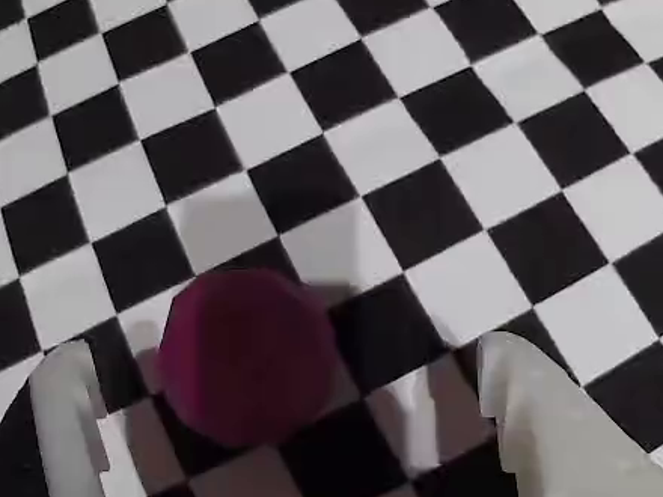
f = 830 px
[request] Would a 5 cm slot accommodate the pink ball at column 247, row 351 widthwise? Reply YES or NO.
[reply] YES
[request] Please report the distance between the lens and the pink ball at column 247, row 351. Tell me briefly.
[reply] Close to 14.1 cm.
